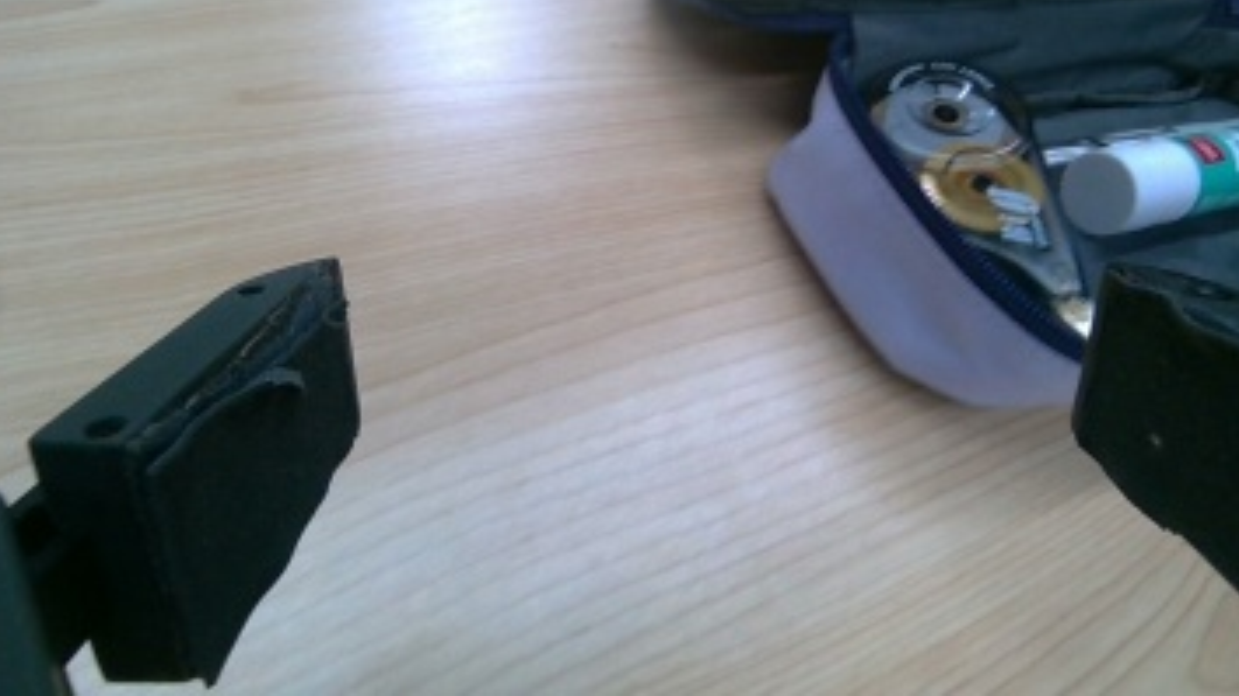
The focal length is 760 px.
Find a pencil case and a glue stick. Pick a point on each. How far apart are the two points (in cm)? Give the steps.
Pencil case: pixel (1083, 40), depth ≈ 25.7 cm
Glue stick: pixel (1149, 180), depth ≈ 21.4 cm
Gap in the image plane ≈ 5.4 cm
Depth gap = 25.7 − 21.4 = 4.3 cm
Distance = √(gap in the image plane² + depth gap²) = √(5.4² + 4.3²) = 6.9 cm
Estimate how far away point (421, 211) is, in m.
0.20
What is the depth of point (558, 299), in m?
0.19
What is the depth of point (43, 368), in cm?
16.0
